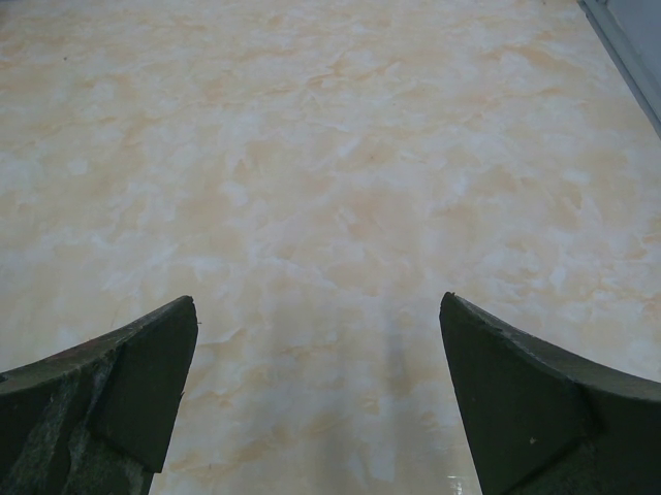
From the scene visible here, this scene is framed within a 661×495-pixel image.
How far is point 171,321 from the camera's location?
4.82 inches

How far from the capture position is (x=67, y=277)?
0.830 ft

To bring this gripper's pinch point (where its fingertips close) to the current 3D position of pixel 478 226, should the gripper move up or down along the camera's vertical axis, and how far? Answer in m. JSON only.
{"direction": "up", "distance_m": 0.035}

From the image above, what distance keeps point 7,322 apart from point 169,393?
0.615ft

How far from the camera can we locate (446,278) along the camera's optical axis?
0.23 metres

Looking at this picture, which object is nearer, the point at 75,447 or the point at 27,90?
the point at 75,447

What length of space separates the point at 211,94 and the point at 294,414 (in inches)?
10.40

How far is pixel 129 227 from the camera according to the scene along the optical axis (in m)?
0.27

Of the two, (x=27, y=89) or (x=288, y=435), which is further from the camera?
(x=27, y=89)

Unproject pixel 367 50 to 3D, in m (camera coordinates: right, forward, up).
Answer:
(0.032, 0.352, 0.176)

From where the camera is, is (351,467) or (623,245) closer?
(351,467)

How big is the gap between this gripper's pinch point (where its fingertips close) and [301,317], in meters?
0.08

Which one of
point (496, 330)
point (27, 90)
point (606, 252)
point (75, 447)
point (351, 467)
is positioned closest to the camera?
point (75, 447)

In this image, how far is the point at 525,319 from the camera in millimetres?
219

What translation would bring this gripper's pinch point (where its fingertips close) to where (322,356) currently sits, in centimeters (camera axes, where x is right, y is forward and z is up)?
(0.0, 6.8, -3.6)

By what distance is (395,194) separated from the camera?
0.27m

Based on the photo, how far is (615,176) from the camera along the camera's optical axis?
26.4cm

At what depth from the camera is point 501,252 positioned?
0.24 meters

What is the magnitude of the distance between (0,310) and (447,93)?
34.2 cm

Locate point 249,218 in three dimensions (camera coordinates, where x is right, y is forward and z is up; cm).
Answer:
(-5.3, 26.7, 2.2)

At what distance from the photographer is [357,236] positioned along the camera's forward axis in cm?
25.4

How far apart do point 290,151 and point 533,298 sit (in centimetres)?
18.8

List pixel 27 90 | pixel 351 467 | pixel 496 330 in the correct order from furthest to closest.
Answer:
pixel 27 90 > pixel 351 467 > pixel 496 330

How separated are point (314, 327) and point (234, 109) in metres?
0.20

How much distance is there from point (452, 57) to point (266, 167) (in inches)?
7.39

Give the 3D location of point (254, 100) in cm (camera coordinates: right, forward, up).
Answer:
(-6.2, 32.8, 12.2)

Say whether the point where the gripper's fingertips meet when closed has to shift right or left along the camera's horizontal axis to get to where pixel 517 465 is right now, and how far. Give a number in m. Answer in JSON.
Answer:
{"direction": "right", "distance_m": 0.047}
